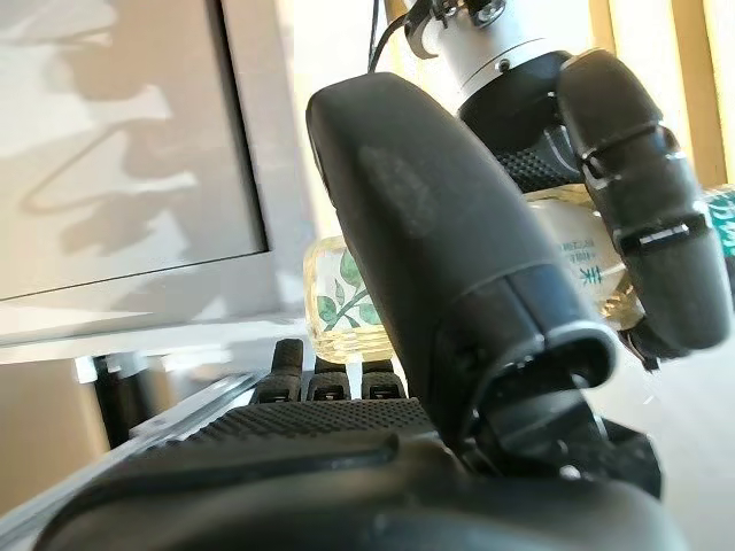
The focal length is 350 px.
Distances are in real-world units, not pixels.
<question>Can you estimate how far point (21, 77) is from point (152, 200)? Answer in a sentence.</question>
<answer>It comes to 19.9 centimeters.</answer>
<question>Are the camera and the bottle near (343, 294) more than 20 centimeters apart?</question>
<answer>nope</answer>
